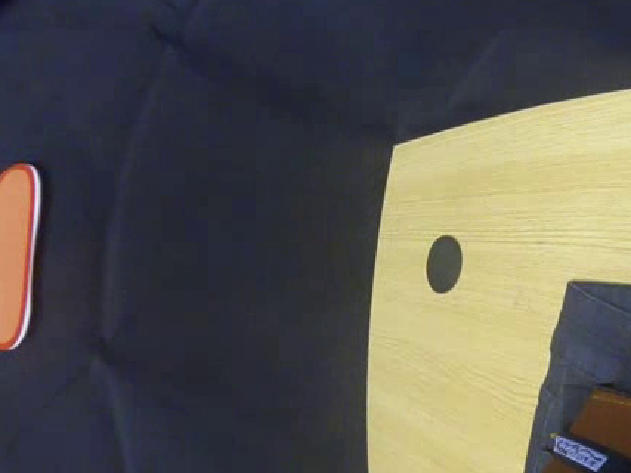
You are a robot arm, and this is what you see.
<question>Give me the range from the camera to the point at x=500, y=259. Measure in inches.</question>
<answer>13.2 in.</answer>
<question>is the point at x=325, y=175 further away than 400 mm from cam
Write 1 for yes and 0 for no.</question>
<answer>1</answer>
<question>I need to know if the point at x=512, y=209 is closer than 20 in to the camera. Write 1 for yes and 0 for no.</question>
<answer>1</answer>
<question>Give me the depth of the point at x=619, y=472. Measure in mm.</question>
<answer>86 mm.</answer>
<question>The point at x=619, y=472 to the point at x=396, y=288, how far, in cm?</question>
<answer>38.9 cm.</answer>
